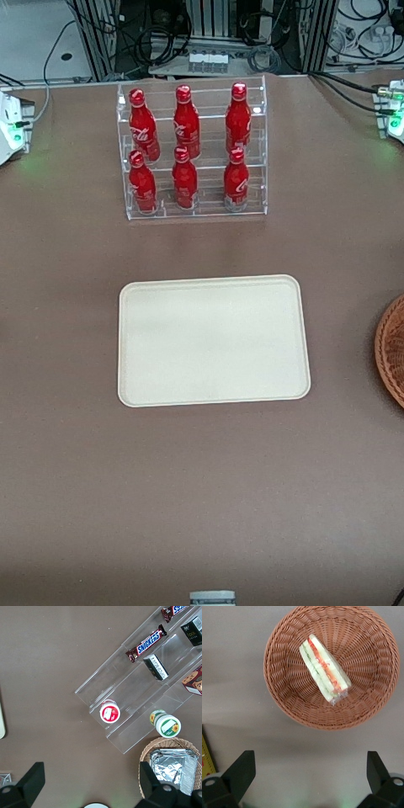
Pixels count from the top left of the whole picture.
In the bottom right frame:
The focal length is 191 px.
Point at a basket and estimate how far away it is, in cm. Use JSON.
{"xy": [286, 699], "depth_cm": 45.1}
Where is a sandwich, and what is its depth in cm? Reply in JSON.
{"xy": [325, 668], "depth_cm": 36.5}
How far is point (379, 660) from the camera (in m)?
0.438
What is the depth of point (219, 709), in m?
0.505
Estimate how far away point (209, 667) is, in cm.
46.2
